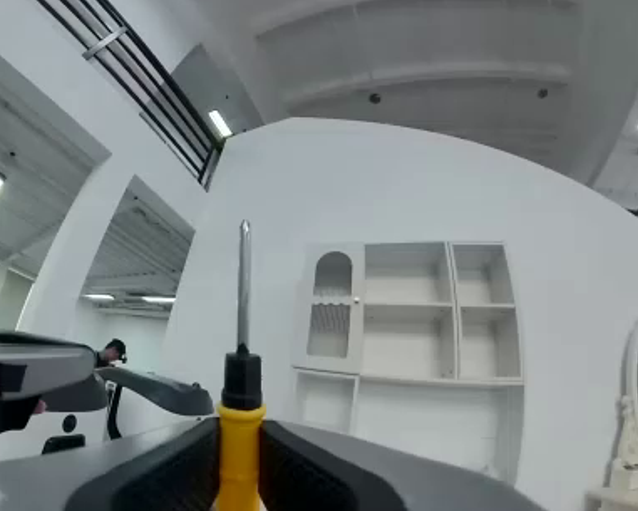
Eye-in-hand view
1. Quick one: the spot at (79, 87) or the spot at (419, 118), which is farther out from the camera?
spot at (419, 118)
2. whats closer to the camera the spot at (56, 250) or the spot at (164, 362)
spot at (56, 250)
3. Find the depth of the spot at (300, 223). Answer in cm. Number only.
175
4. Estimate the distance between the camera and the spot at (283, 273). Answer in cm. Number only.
158
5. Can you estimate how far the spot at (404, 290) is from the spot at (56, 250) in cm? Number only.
192
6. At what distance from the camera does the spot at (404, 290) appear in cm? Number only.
138
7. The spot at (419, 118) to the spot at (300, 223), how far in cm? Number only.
359
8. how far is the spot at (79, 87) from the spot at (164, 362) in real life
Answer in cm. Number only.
197
